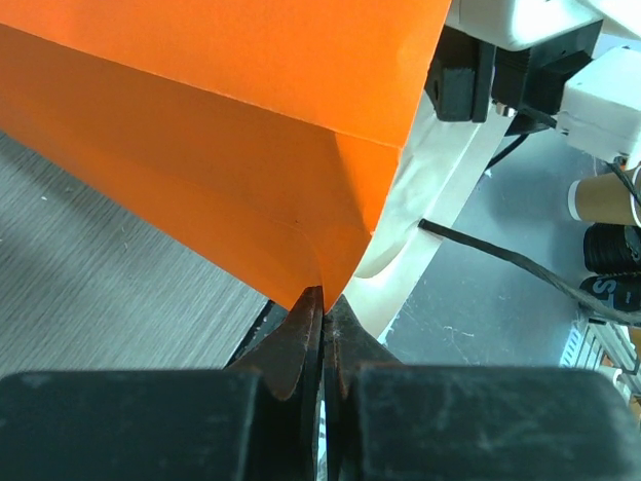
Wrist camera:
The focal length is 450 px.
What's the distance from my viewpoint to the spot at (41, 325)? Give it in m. Close to 0.278 m.
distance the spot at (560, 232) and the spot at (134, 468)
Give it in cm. 73.7 cm or so.
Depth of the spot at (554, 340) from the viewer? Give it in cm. About 65.3 cm.
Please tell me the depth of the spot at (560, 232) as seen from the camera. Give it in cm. Looks like 66.3 cm.
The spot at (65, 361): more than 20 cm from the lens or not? Yes.
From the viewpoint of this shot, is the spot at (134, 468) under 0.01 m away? No.
